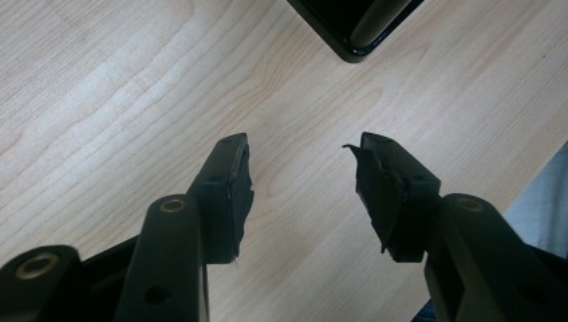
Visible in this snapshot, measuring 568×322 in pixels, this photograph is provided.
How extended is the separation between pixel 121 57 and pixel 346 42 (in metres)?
0.14

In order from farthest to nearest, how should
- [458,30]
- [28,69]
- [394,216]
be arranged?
[458,30] → [28,69] → [394,216]

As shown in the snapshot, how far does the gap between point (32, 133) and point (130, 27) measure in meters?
0.09

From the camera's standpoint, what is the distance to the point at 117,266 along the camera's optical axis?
2.75 inches

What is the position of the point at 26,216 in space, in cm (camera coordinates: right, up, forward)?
(-15.1, -3.3, 16.9)

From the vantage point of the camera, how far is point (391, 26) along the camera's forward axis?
19.3 centimetres

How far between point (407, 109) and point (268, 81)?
9.7 cm

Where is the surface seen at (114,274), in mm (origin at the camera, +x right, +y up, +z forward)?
(-40, -27, 68)

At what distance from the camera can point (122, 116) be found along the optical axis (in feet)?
0.58

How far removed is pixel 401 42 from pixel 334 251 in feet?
0.49

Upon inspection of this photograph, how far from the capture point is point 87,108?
0.17 metres

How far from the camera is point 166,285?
0.173 ft

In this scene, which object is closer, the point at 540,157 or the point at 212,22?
the point at 212,22

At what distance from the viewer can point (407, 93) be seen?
19.9 cm

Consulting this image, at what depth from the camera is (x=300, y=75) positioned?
7.51 inches

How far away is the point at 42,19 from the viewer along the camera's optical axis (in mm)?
173

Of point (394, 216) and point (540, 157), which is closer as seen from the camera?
point (394, 216)

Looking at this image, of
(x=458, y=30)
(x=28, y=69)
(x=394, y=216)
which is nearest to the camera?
(x=394, y=216)

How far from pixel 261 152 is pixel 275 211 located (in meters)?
0.04

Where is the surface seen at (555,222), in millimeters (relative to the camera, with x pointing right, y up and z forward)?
(243, -55, 257)

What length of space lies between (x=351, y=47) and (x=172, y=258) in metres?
0.17

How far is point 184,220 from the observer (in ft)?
0.23

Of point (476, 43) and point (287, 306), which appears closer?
point (287, 306)
